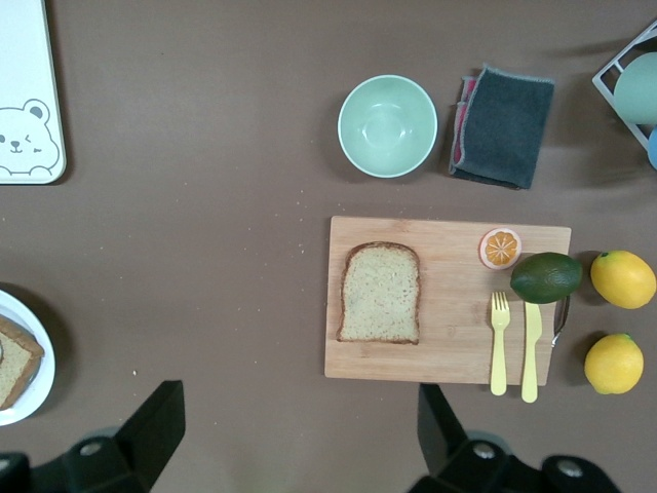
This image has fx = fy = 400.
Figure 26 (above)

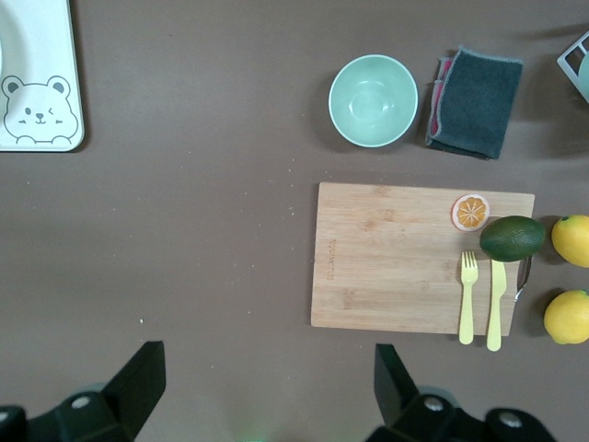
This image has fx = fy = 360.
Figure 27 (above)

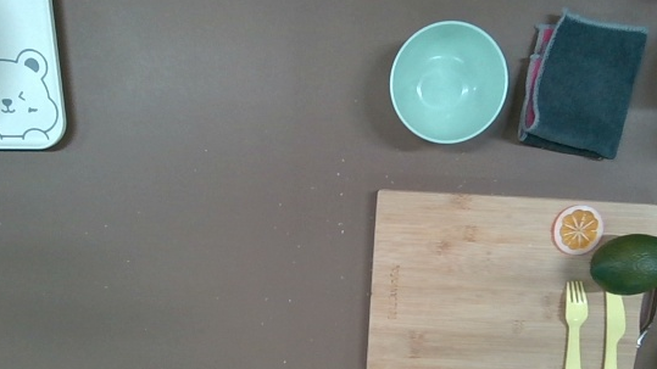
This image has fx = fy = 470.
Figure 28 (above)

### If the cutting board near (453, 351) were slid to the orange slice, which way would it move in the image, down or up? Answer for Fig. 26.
up

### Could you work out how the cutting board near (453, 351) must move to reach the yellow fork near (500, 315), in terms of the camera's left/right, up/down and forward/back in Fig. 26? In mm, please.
59 right, 56 up, 24 back

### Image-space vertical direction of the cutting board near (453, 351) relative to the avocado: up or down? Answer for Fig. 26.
down

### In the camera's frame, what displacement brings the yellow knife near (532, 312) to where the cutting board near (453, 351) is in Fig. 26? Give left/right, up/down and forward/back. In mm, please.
105 left, 59 down, 20 forward

